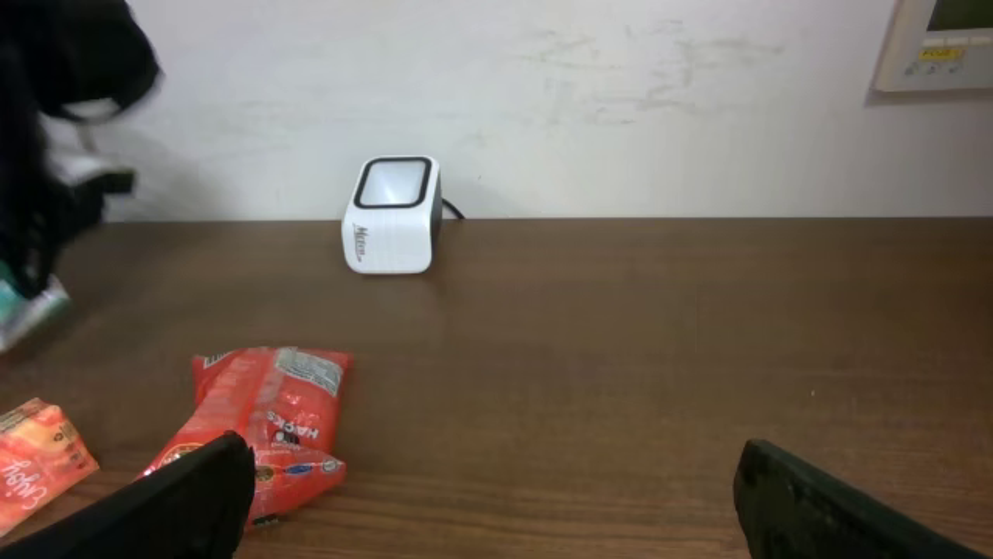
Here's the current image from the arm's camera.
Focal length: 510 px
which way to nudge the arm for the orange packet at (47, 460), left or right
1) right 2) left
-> 2)
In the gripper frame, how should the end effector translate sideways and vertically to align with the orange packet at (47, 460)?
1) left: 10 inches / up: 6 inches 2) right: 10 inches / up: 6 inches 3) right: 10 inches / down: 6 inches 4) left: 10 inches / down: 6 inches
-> 4)
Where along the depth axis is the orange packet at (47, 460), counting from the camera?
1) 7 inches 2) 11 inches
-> 2)
